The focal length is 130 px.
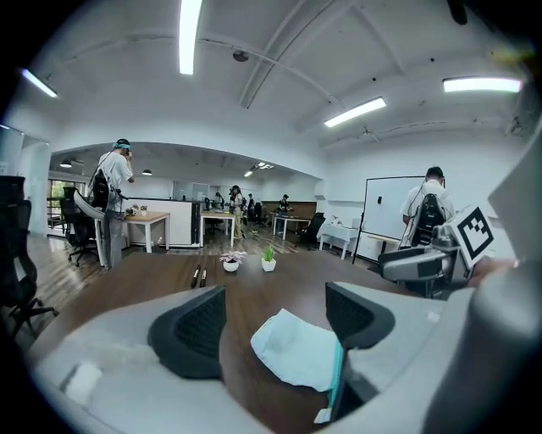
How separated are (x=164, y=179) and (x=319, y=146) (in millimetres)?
5193

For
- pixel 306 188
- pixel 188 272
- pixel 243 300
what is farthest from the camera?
pixel 306 188

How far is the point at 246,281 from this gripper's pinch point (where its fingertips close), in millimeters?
387

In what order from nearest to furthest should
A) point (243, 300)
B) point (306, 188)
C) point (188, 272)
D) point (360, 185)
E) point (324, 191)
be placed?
point (243, 300), point (188, 272), point (360, 185), point (324, 191), point (306, 188)

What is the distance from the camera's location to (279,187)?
17.167ft

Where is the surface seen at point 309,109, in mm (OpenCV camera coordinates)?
(770, -2500, 2298)

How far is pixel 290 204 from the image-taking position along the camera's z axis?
521.7 cm

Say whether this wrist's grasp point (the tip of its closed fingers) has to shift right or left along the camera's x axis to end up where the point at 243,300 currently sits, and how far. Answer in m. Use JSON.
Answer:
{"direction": "left", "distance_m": 0.102}

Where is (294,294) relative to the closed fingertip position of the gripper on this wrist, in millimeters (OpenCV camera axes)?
(56, 197, 282)

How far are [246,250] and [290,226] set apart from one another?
2576 millimetres

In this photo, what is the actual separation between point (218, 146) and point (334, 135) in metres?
2.934

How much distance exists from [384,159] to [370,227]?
5.968 feet

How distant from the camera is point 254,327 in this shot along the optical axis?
0.246 m

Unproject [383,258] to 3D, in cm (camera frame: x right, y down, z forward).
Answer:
(22.0, 7.7, 21.0)

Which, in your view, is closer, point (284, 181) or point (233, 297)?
point (233, 297)

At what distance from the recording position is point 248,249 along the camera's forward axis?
9.068ft

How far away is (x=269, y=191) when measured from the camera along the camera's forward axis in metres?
5.254

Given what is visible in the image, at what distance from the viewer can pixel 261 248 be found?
292.7 centimetres

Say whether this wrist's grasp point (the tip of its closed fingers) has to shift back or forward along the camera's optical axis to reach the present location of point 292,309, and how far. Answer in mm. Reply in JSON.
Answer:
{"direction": "forward", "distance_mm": 208}

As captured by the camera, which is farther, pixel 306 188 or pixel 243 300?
pixel 306 188

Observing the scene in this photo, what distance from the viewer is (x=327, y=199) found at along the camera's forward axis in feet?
11.875

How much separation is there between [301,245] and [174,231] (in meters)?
3.071

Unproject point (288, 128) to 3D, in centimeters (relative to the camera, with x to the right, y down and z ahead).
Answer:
(34.2, -242.6, 293.0)

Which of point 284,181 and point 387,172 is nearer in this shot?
point 387,172

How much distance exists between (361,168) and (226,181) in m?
4.344

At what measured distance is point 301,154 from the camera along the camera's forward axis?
3.203 m

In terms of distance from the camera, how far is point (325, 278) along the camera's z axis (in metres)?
0.512
